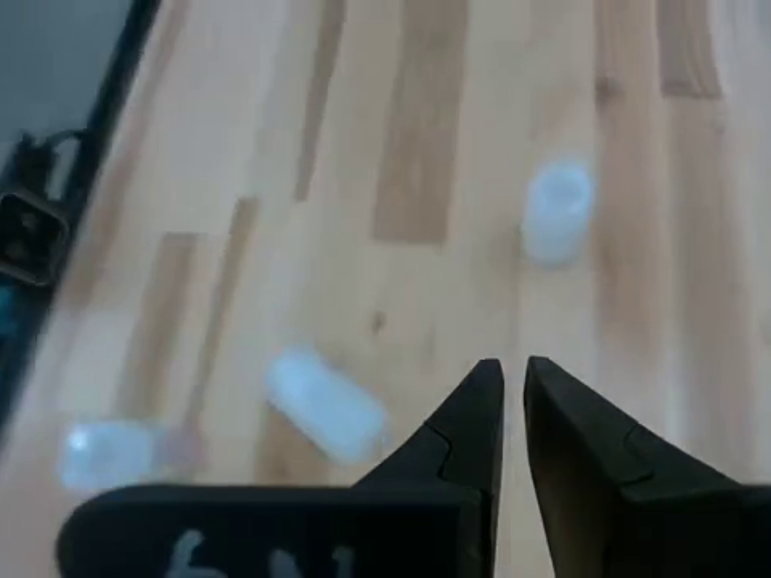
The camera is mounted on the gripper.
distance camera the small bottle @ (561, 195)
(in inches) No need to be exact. Roughly 10 inches
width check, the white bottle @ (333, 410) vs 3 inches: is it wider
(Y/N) N
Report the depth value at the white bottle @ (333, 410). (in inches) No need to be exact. Roughly 10 inches
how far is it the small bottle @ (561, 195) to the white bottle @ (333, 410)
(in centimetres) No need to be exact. Roughly 15 centimetres
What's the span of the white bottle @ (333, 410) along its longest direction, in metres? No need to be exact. Roughly 0.07 metres
